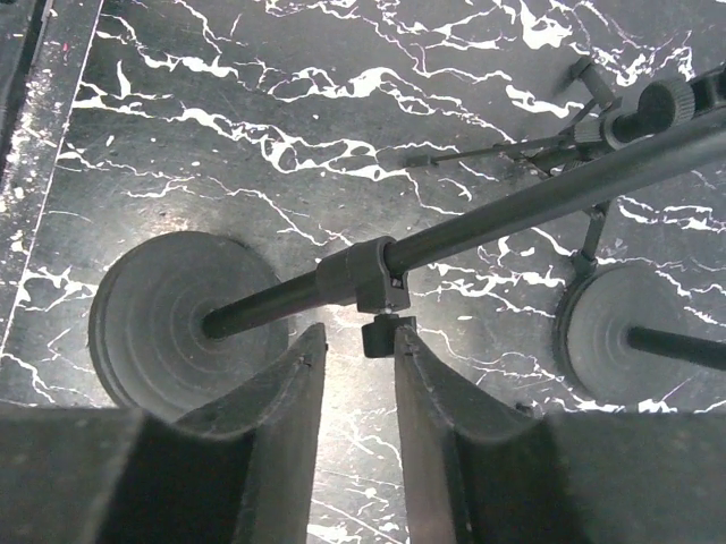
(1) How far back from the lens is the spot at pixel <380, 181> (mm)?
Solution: 313mm
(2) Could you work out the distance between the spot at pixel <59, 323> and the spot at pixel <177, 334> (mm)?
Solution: 111mm
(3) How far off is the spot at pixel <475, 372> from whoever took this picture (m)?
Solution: 0.329m
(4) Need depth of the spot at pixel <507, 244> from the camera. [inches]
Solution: 13.0in
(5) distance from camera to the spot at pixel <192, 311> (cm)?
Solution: 23.5cm
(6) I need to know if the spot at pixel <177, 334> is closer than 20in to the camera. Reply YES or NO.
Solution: YES
